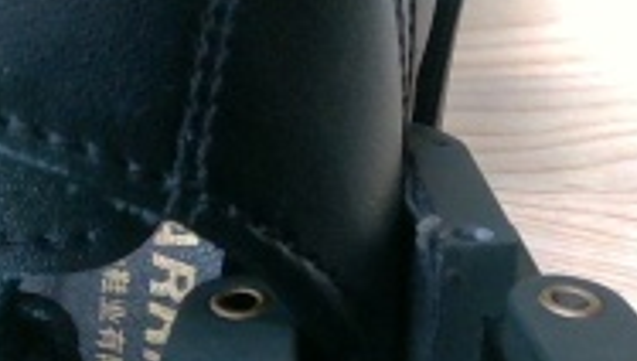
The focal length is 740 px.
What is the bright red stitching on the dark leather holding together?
The stitching is dark, not red.
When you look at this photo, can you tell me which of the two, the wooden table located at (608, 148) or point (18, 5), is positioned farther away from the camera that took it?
The wooden table located at (608, 148).
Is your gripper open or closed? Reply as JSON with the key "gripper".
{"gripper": "open"}
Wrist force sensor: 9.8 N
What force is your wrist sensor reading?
My wrist force sensor reads 9.8 N.
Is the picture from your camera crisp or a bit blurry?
A bit blurry.
